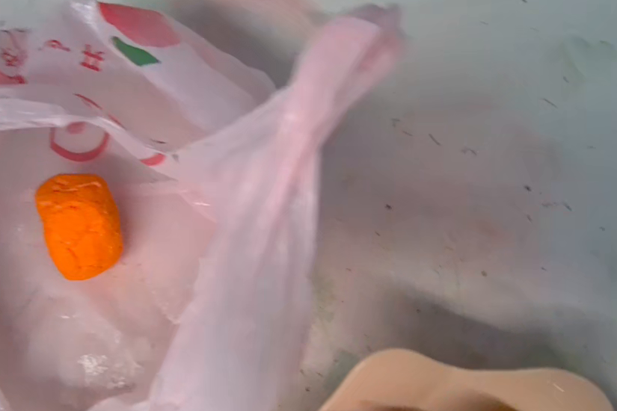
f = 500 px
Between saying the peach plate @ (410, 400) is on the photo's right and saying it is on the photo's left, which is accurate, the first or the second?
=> the first
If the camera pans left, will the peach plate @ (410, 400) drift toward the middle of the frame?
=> no
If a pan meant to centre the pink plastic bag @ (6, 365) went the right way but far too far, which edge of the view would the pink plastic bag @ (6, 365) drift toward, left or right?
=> right
